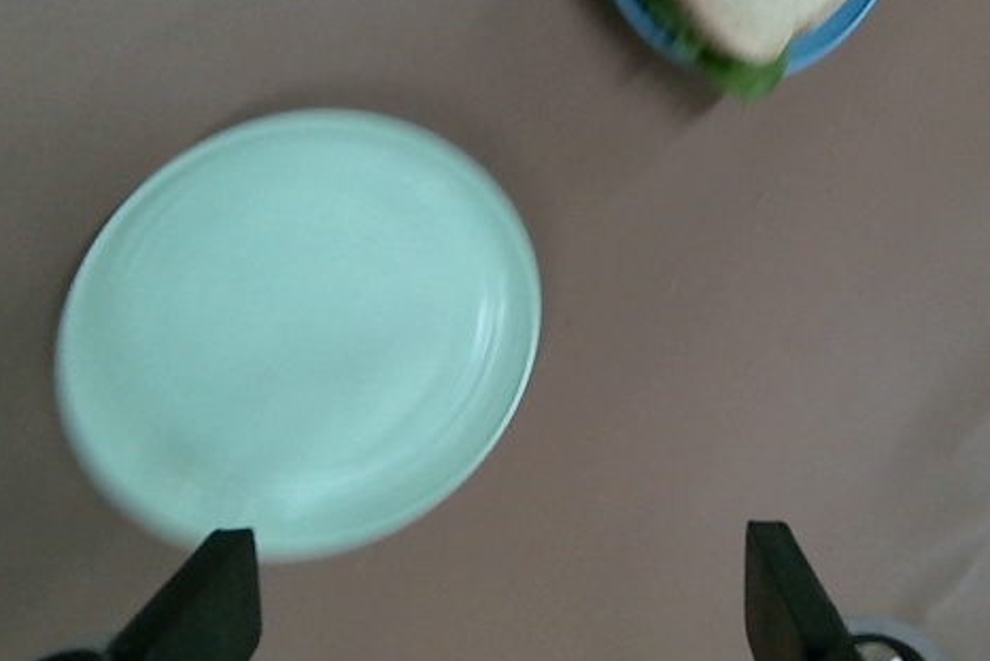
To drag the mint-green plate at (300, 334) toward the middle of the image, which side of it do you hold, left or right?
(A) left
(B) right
(B)
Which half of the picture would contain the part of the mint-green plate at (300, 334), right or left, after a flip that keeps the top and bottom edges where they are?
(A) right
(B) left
(A)
